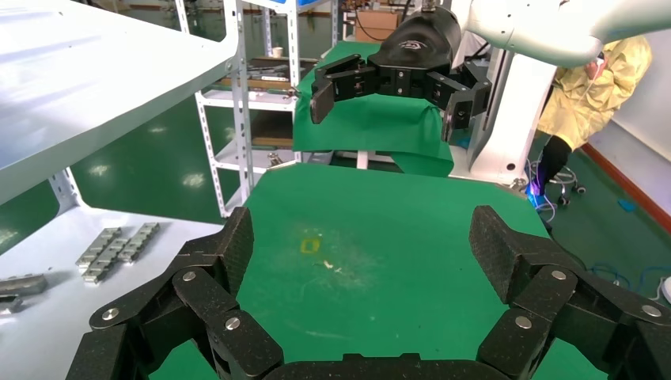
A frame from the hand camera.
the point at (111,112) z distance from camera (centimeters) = 36.6
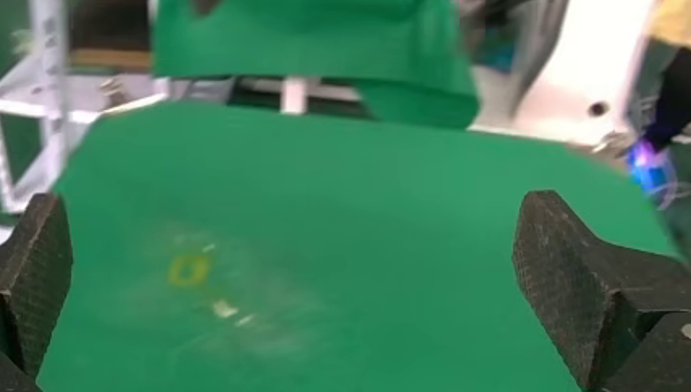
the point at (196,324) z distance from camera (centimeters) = 53.7
